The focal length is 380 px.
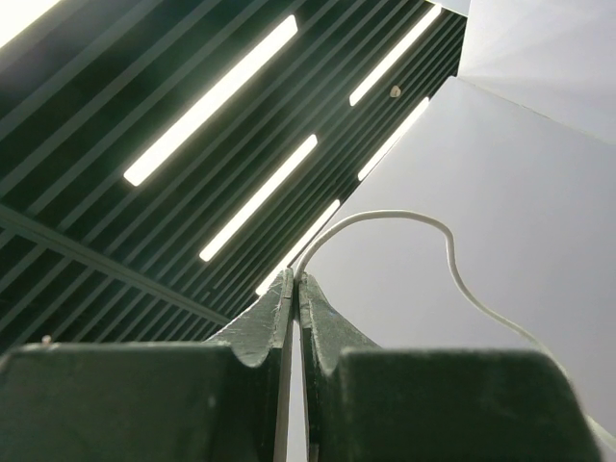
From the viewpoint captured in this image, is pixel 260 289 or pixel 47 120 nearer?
pixel 47 120

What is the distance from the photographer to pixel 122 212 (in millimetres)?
1810

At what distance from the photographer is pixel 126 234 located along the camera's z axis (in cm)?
185.7

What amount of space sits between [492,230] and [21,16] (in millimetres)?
1389

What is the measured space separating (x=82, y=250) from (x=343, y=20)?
6.340 feet

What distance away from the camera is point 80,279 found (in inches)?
71.23

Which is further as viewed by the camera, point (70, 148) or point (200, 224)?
point (200, 224)

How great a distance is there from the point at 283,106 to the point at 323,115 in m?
0.45

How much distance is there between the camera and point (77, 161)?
148.6 centimetres

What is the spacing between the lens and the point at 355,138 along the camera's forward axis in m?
3.14

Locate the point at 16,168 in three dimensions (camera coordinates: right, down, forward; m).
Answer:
(-1.010, -0.234, 1.327)

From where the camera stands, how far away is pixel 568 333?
2.222 ft

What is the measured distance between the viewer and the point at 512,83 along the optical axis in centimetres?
82.5

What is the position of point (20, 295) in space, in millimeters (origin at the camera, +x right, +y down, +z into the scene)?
(-1217, 267, 1622)

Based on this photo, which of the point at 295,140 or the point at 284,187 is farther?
the point at 284,187

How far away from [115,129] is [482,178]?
1.38m

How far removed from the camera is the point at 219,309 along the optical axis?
2.96m

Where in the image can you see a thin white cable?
(386, 214)
